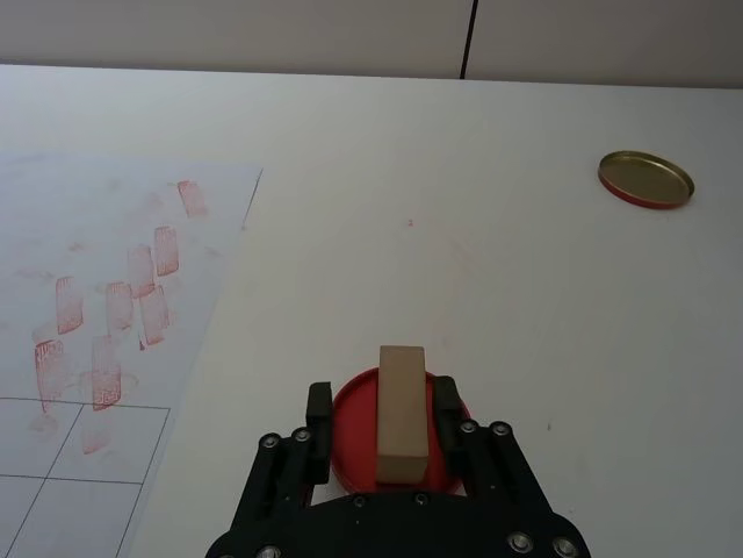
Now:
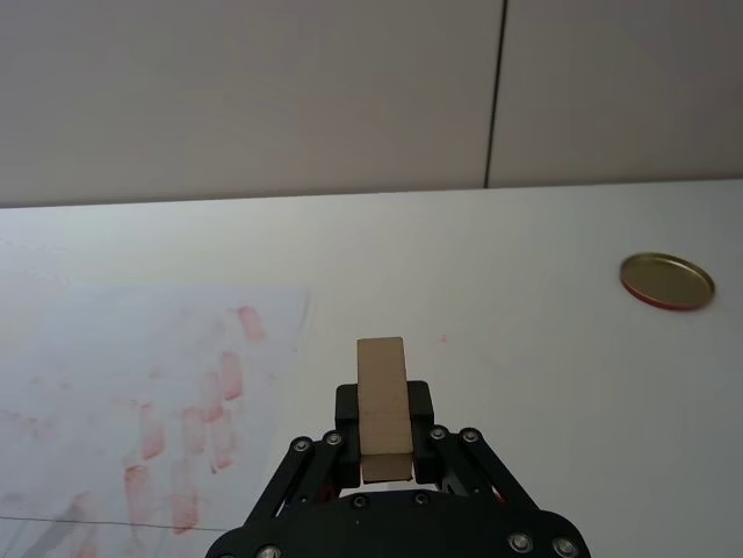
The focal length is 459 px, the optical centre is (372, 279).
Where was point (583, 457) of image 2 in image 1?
[551, 342]
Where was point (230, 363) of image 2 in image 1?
[166, 238]
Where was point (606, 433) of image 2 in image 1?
[576, 320]
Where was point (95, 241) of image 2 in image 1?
[4, 102]
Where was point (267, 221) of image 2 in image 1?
[215, 95]
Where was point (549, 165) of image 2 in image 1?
[532, 58]
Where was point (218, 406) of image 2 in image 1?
[150, 281]
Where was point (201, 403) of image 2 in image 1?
[130, 278]
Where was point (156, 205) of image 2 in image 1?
[82, 71]
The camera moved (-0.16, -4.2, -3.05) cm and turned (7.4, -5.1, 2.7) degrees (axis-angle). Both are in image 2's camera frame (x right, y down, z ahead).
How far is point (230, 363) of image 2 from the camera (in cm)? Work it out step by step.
Same point in image 1: (166, 238)
Lens distortion: small
Corrected for the turn = (166, 238) rotated by (-7.4, 5.1, -2.7) degrees = (213, 306)
Disparity in y = 306 - 363 = -57 px
Pixels from centre = 306 - 279 = 27 px
Depth = (focal length * move down - pixels from centre * move ahead) / disparity = (459 * (-4.2) - 27 * (-3.05)) / (-57) = (-1927.8 - (-82.35)) / (-57) = -1845.45 / (-57) = 32.4 cm
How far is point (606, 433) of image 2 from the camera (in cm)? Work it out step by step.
Same point in image 1: (576, 320)
Lens distortion: small
Corrected for the turn = (576, 320) rotated by (-7.4, 5.1, -2.7) degrees = (635, 373)
Disparity in y = 373 - 433 = -60 px
Pixels from centre = 373 - 279 = 94 px
Depth = (focal length * move down - pixels from centre * move ahead) / disparity = (459 * (-4.2) - 94 * (-3.05)) / (-60) = (-1927.8 - (-286.7)) / (-60) = -1641.1 / (-60) = 27.4 cm
